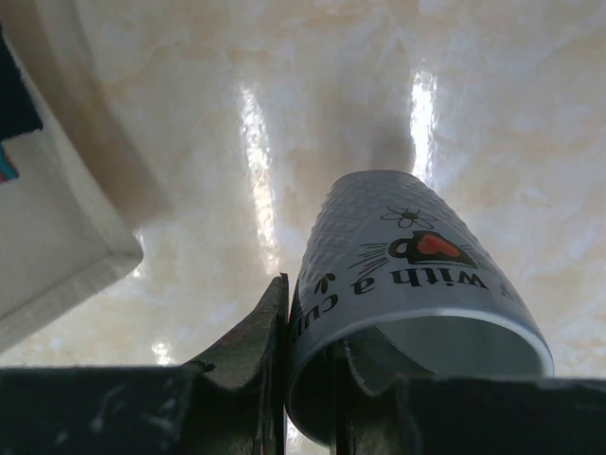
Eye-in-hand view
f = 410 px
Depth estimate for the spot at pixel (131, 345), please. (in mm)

261 millimetres.

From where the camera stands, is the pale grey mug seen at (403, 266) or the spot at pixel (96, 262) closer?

The pale grey mug seen at (403, 266).

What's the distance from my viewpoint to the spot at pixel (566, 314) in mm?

226 millimetres.

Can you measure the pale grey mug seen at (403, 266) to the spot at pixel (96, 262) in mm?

146 millimetres.

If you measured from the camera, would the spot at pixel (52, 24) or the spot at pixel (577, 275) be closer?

The spot at pixel (52, 24).

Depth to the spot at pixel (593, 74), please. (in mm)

169 millimetres.

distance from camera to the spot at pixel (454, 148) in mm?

188 millimetres.

